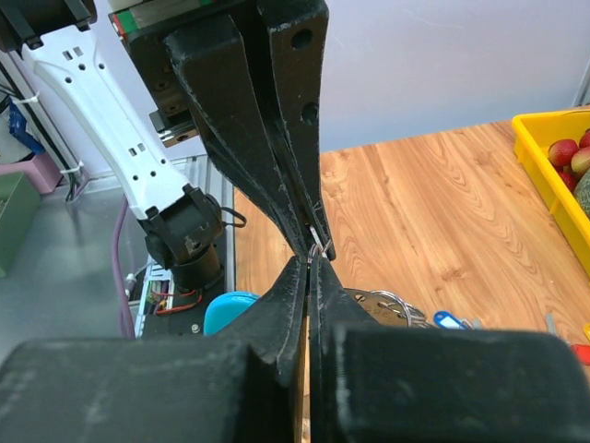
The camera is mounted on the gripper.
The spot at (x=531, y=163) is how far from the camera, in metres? It's 0.595 m away.
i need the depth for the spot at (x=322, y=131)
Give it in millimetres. It's roughly 769 mm from the lens.
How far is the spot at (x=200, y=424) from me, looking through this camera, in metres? Roughly 0.030 m from the viewpoint.
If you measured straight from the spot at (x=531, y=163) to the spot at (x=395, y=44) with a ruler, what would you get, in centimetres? Around 29.9 cm, point to point.
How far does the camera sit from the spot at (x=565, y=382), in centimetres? Somewhere near 3.0 cm.
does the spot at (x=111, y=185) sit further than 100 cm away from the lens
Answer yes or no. no
